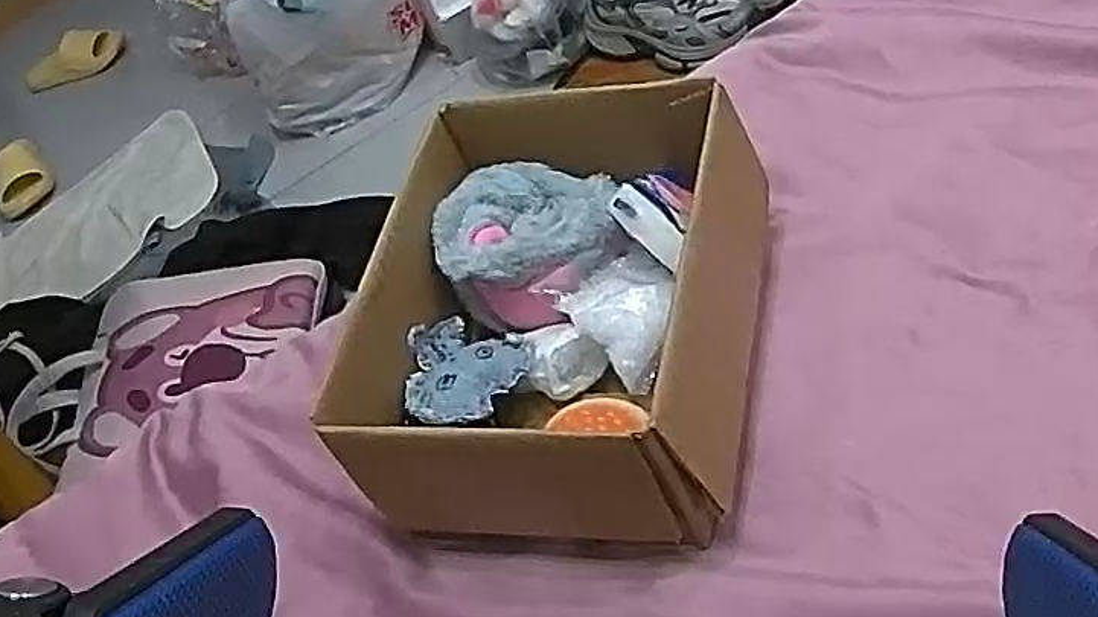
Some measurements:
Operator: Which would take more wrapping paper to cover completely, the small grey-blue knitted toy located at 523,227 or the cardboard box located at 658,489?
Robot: the cardboard box
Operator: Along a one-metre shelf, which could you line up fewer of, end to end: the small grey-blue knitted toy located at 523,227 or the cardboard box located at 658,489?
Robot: the cardboard box
